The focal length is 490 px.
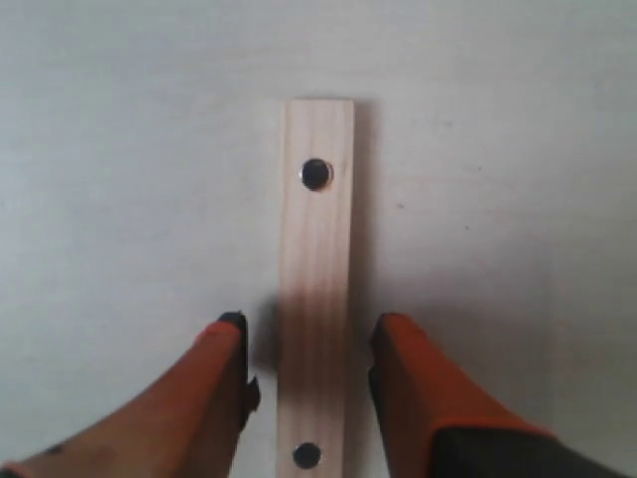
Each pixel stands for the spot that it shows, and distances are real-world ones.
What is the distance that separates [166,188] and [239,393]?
0.054 metres

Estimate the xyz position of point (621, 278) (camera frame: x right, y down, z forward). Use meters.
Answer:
(0.082, 0.016, 0.133)

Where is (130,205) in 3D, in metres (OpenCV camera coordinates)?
(-0.048, -0.003, 0.127)

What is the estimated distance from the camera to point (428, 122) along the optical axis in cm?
12.5

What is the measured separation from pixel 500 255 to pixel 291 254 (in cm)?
5.7

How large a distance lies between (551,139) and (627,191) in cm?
2.5

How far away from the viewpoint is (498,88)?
4.88 inches

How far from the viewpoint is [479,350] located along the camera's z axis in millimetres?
135

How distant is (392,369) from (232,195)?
0.192 feet

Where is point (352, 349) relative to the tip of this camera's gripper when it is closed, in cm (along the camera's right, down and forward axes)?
(1.0, 0.4, 1.4)

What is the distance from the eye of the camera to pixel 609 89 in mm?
125

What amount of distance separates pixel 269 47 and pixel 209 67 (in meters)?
0.016

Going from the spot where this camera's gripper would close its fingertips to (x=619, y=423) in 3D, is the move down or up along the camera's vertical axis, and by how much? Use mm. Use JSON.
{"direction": "down", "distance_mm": 26}

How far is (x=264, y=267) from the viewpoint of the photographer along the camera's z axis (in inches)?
5.13

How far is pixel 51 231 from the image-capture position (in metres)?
0.127

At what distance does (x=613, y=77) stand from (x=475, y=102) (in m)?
0.035

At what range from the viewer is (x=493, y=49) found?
12.2 cm

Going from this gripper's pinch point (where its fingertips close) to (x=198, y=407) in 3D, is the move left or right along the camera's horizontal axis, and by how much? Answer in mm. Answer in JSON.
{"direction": "left", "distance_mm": 18}

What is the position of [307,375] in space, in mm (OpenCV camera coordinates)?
(-2, 38, 119)

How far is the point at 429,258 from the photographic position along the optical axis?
131 millimetres

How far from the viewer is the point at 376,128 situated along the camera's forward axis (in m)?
0.125

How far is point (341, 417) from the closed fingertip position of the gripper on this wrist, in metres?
0.018
